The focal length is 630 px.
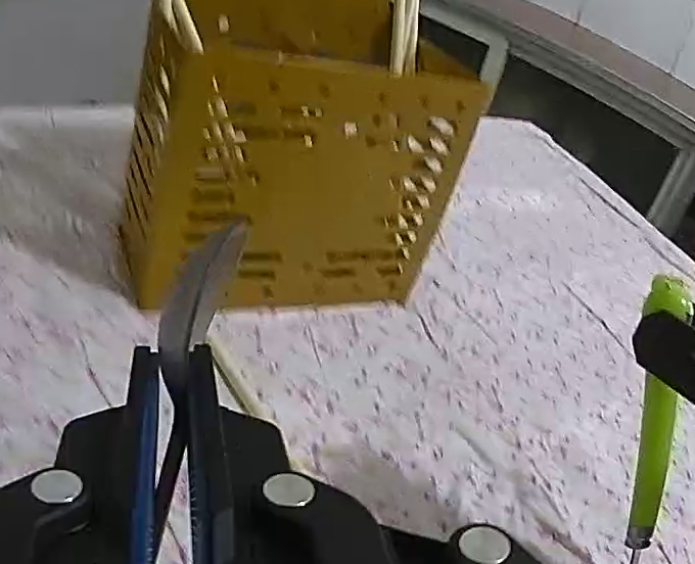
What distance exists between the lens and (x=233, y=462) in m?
0.090

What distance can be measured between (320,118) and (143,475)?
0.200m

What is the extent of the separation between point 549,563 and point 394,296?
16.8 centimetres

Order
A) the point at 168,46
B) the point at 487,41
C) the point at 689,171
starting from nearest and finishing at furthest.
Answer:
1. the point at 168,46
2. the point at 689,171
3. the point at 487,41

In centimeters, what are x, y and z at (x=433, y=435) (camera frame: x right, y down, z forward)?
(4.2, 7.0, 28.6)

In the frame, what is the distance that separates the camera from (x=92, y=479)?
80mm

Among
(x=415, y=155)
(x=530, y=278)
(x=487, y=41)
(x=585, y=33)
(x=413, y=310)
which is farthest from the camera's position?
(x=585, y=33)

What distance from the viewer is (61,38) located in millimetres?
1010

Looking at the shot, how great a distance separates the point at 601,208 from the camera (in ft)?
1.841

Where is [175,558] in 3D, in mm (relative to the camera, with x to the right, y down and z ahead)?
(-53, 97, 198)

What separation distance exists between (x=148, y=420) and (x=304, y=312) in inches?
9.01

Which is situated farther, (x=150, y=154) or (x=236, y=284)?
(x=236, y=284)

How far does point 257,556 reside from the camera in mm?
74

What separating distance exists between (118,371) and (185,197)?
78 mm

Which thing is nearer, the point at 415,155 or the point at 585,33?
the point at 415,155

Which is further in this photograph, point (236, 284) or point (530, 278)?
point (530, 278)

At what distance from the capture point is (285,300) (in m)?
0.317

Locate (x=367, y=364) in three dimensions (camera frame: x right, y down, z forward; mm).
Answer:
(11, 40, 309)

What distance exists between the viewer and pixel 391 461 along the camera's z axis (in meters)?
0.267

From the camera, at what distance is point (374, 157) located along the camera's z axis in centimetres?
28.4

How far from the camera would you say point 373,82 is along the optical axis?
0.844ft

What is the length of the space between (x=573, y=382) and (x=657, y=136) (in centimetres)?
111.0

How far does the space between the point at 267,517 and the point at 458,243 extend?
0.361m
